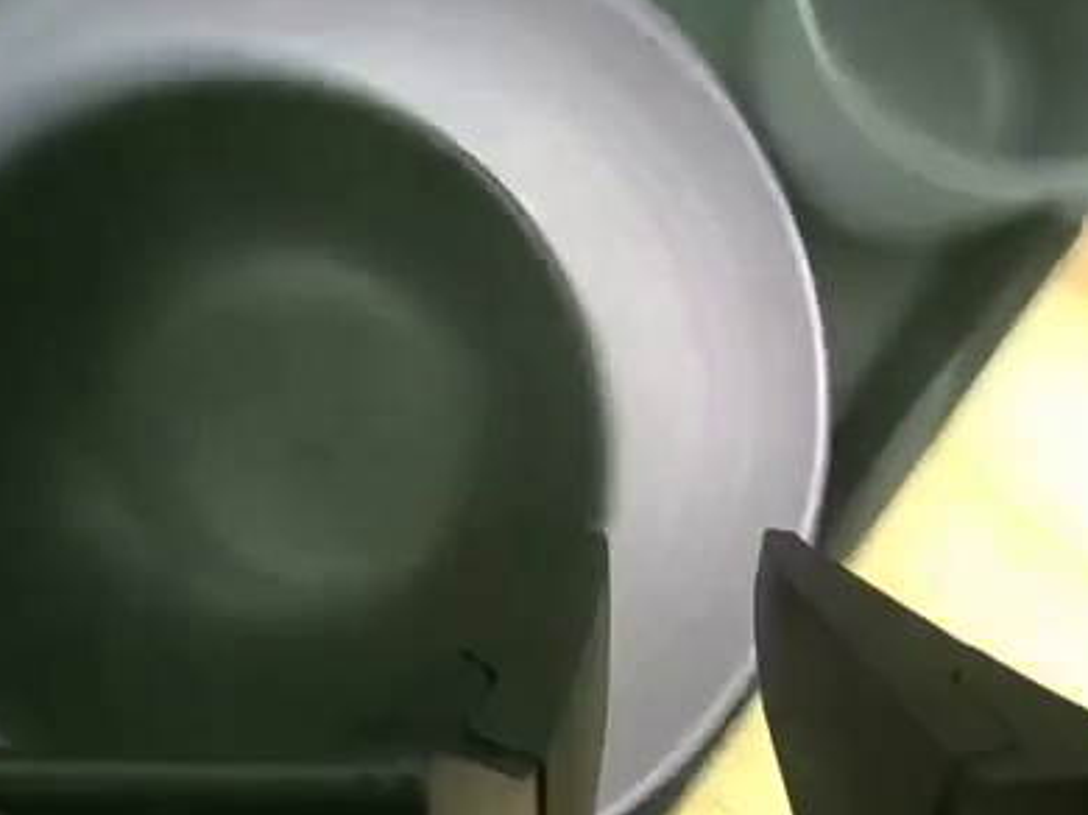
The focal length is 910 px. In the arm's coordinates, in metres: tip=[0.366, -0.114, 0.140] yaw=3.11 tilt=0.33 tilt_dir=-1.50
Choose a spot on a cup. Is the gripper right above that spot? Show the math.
Cup: pixel (1002, 40)
Spot straight below the gripper: (651, 464)
Gap right in the picture ≈ 0.095 m
Gap up in the picture ≈ 0.116 m
Picture right, in the arm's axes = (cos(yaw), sin(yaw)) = (cos(3.11), sin(3.11)) = (-1.000, 0.032)
Picture up, in the arm's axes = (-sin(yaw), cos(yaw)) = (-0.032, -1.000)
Move = gap right · picture right + gap up · picture up = 0.095 · (-1.000, 0.032) + 0.116 · (-0.032, -1.000) = (-0.099, -0.113) m
Target = tip + move = (0.366, -0.114) + (-0.099, -0.113) = (0.267, -0.227) m
Length of the move = √((-0.099)² + (-0.113)²) = 0.150 m
Lined up (within 0.02 m)? 0.150 ≥ 0.02, so no
